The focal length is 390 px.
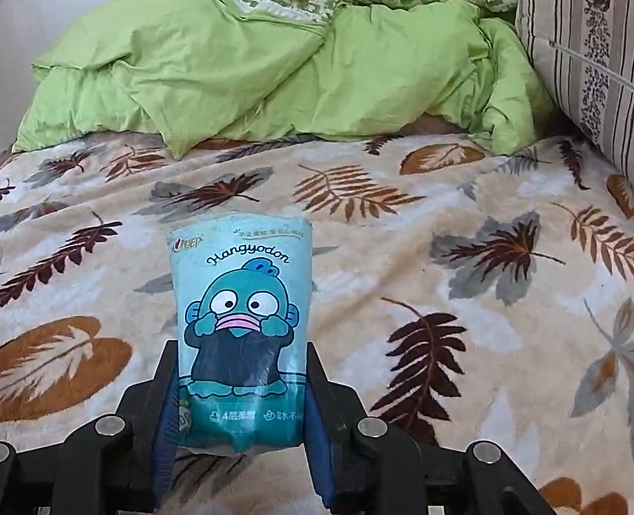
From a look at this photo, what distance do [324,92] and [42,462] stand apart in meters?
0.660

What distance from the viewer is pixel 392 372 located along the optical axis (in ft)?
0.815

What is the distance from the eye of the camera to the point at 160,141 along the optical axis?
0.639 metres

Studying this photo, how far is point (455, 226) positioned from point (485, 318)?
0.128 metres

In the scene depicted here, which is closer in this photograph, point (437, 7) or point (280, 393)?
point (280, 393)

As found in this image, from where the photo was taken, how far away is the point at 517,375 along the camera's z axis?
0.236m

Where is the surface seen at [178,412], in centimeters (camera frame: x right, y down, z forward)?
(-3.6, 4.2, 9.4)

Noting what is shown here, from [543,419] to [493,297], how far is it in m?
0.122

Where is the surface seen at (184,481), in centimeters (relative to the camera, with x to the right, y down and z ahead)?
(-6.6, 12.4, 18.0)

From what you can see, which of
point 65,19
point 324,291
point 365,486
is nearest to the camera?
point 365,486

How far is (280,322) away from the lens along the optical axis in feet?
0.348

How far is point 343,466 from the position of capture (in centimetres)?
7.3

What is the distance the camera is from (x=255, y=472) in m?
0.188

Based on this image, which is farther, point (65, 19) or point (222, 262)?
point (65, 19)

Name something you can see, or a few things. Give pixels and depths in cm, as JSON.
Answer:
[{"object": "teal tissue packet", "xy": [241, 319], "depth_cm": 10.4}, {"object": "blanket", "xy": [466, 319], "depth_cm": 28.7}]

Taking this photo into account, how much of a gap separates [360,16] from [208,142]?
1.288 ft

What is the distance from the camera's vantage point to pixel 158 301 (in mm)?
311

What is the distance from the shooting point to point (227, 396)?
0.305 feet
